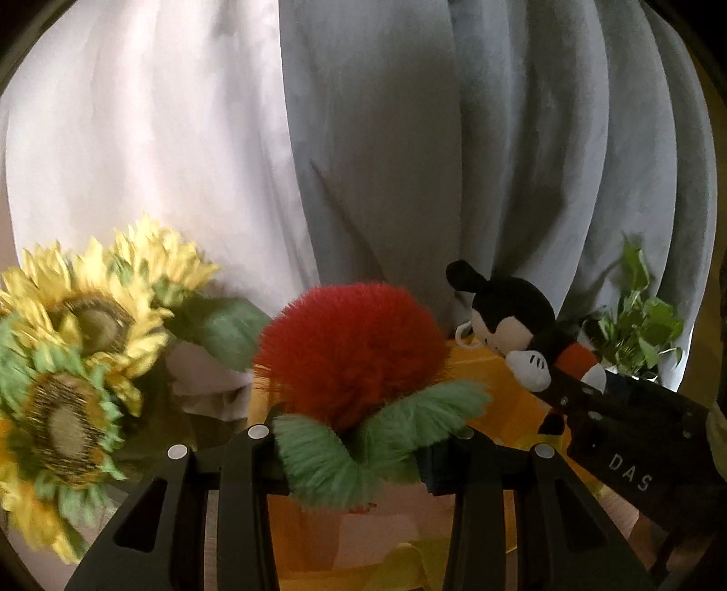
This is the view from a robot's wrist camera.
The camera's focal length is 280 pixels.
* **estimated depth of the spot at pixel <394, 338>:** 9cm.
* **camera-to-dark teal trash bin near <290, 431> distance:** Not in this picture.
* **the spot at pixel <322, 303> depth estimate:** 10cm.
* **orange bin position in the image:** <495, 378>
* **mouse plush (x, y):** <514, 314>
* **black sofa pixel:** Not in frame.
